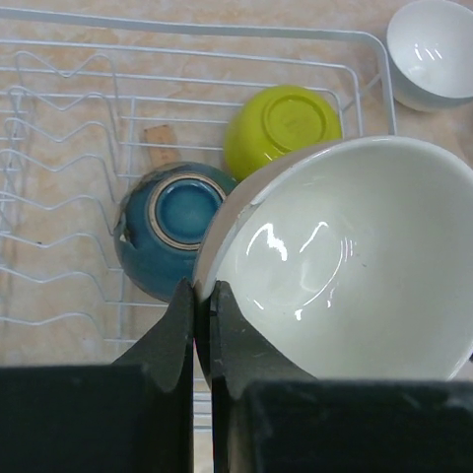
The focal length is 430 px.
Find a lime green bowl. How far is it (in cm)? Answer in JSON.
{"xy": [282, 122], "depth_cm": 36.8}
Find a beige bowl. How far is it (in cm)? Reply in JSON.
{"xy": [364, 267], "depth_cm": 18.9}
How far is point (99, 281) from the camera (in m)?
0.391
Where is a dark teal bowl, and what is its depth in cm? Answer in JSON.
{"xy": [166, 232], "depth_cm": 31.0}
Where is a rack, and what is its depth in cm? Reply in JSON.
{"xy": [107, 20], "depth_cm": 46.4}
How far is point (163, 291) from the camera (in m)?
0.336
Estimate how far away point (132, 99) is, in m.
0.442
